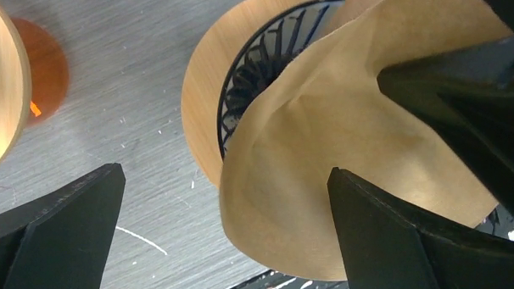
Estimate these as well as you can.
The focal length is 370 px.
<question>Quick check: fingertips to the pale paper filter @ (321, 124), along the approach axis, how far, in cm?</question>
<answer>2.1 cm more.</answer>
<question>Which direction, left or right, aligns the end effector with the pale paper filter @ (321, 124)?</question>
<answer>Right!</answer>
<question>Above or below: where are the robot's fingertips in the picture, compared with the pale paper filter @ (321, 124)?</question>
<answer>In the picture, the robot's fingertips are below the pale paper filter @ (321, 124).</answer>
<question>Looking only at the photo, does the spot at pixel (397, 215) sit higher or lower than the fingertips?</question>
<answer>In the photo, the spot at pixel (397, 215) appears lower than the fingertips.</answer>
